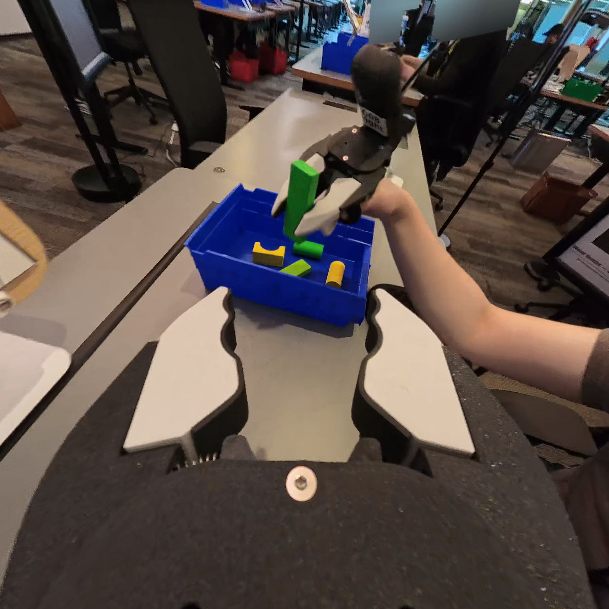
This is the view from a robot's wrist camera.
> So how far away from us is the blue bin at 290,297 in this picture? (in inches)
16.3
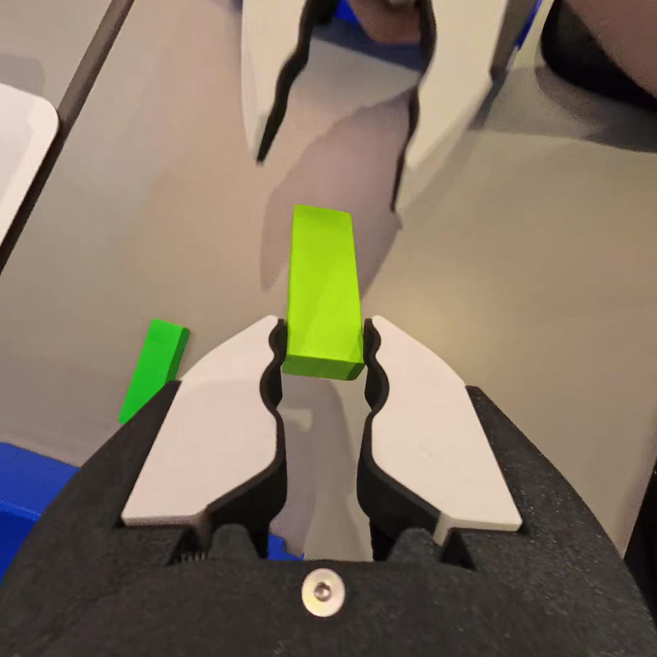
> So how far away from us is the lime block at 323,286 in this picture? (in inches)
5.8
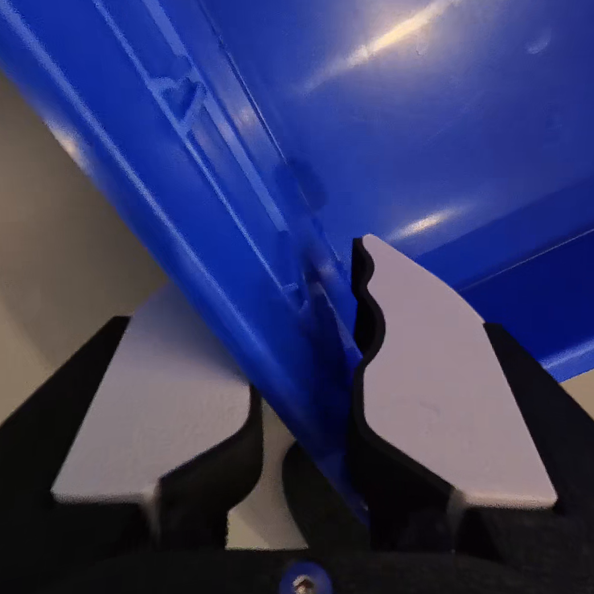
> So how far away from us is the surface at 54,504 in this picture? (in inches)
2.5
